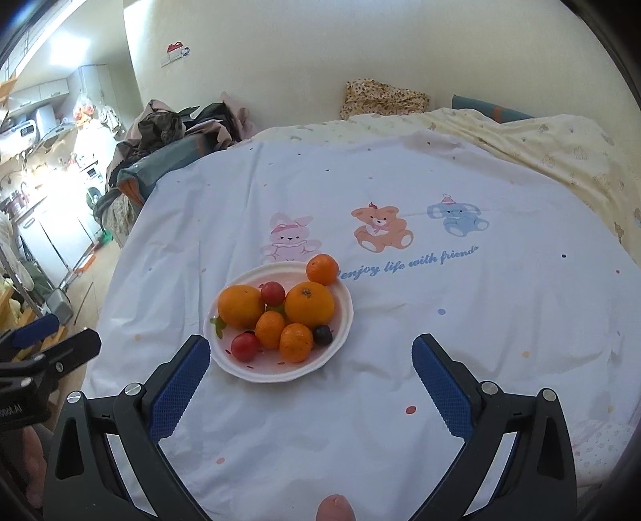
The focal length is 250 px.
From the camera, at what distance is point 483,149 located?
0.63 metres

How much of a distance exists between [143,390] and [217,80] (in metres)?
1.76

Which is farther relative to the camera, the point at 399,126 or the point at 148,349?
the point at 399,126

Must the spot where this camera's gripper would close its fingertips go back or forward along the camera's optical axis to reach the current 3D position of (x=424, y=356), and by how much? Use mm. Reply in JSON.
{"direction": "back", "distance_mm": 33}

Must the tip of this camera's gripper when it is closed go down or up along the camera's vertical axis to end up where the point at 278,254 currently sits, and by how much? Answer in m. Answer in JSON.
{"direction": "up", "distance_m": 0.058}

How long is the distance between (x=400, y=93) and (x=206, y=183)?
4.745 feet

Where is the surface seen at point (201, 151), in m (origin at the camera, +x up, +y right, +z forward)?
(0.448, -0.428, 0.822)

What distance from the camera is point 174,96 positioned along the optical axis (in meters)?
1.19

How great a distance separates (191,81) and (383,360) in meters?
1.82

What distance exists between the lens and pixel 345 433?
0.20 meters

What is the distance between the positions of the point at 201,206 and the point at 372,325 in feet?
1.66

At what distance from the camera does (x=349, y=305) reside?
0.30m

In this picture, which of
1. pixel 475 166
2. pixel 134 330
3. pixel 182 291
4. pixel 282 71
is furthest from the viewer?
pixel 282 71

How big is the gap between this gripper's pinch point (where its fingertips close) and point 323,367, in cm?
15.5

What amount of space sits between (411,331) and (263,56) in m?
1.71

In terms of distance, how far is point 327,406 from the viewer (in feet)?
0.74

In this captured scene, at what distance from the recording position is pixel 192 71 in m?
1.10

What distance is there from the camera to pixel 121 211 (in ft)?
2.24

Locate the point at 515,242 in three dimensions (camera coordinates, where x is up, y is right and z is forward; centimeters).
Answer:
(4.3, 36.5, 32.6)

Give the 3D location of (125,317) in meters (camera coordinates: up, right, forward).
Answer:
(-0.087, -0.316, 0.328)

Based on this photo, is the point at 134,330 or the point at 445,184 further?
the point at 445,184

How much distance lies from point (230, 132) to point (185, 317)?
3.869 feet

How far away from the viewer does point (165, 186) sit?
53.4 cm

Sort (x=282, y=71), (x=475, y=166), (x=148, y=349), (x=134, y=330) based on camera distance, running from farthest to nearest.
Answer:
(x=282, y=71), (x=475, y=166), (x=134, y=330), (x=148, y=349)

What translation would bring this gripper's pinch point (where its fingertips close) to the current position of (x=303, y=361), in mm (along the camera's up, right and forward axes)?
(-72, -10, 141)

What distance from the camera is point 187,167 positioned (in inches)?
26.49

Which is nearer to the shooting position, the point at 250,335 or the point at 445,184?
the point at 250,335
